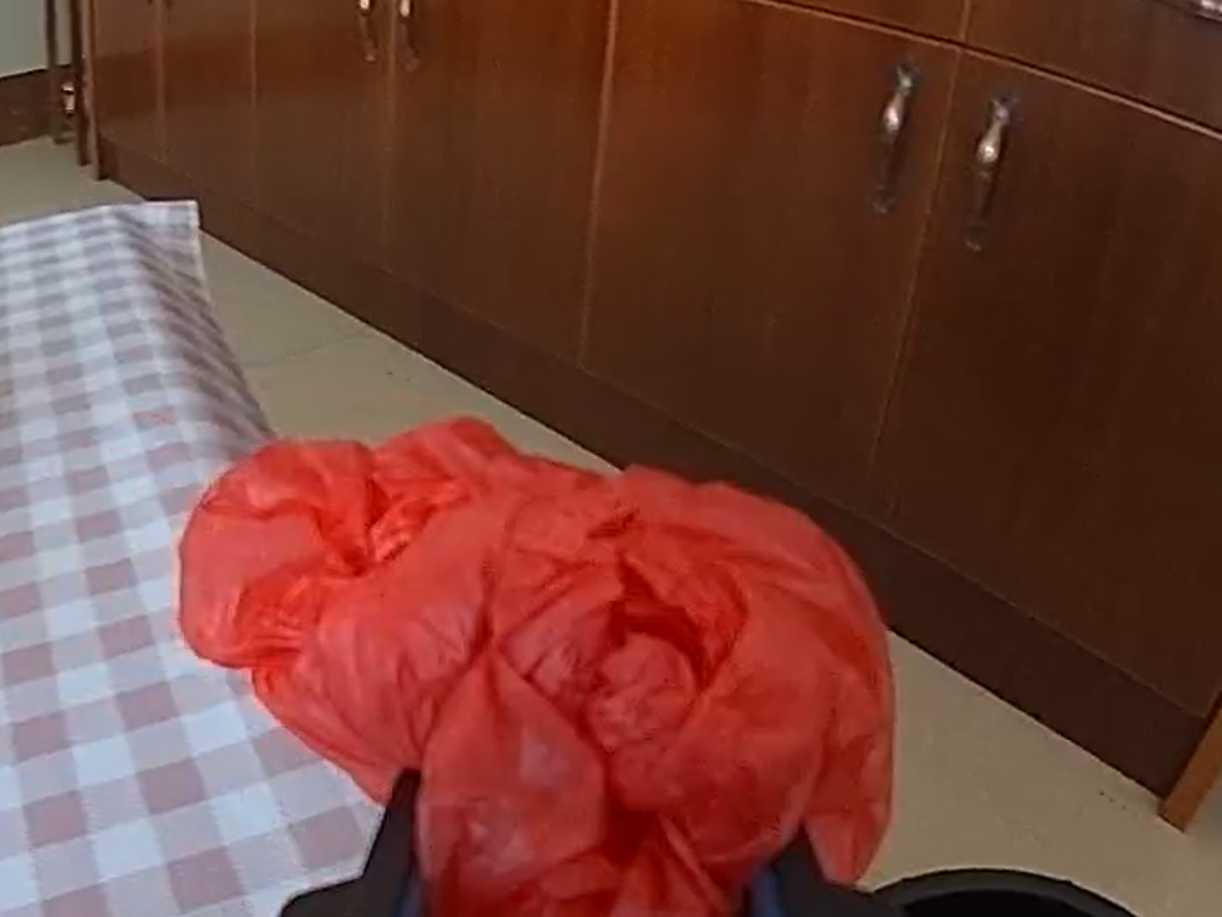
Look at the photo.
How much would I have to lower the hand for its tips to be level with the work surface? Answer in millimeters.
Around 79 mm
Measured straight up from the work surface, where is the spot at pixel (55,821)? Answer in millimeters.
Around 0 mm
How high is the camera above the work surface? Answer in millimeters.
Around 183 mm
